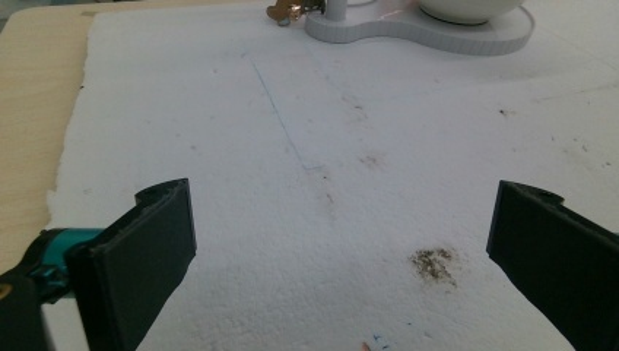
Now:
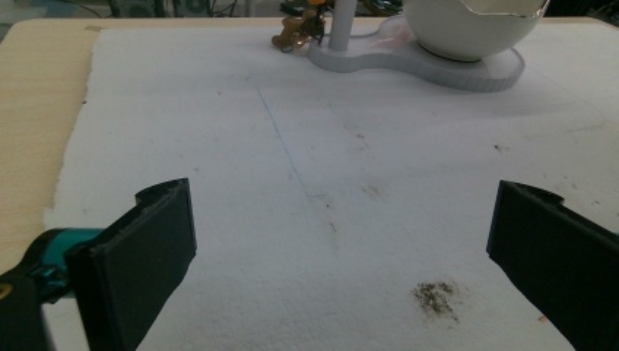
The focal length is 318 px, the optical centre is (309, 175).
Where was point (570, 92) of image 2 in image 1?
[584, 51]
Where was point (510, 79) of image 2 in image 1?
[518, 40]
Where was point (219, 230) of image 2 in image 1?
[216, 205]
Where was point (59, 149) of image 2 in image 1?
[61, 135]
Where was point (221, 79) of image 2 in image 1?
[216, 57]
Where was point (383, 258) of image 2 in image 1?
[380, 226]
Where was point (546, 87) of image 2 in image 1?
[559, 46]
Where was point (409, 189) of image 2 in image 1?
[408, 158]
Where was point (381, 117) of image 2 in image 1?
[381, 87]
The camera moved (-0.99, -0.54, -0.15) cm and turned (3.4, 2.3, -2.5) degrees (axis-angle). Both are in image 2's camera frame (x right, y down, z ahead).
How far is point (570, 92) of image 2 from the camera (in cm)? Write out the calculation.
Match in image 1: (584, 51)
Lens distortion: small
With the camera's turn undone = (584, 51) rotated by (-3.4, -2.3, 2.5) degrees = (562, 87)
Disparity in x = 562 - 570 = -8 px, too small to triangulate
Estimated depth ≈ 34.5 cm
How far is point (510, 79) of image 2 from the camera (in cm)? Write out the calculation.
Match in image 1: (518, 40)
Lens distortion: small
With the camera's turn undone = (518, 40) rotated by (-3.4, -2.3, 2.5) degrees = (501, 73)
Disparity in x = 501 - 510 = -9 px, too small to triangulate
Estimated depth ≈ 32.7 cm
